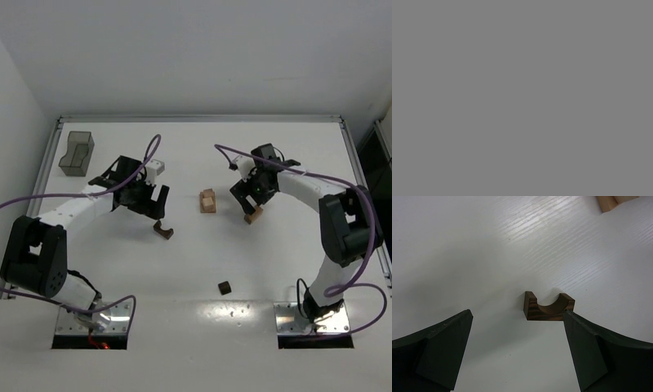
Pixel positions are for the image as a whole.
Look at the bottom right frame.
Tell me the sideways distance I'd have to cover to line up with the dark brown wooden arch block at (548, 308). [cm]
right: 4.1 cm
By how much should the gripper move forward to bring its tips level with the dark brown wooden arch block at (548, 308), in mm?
roughly 44 mm
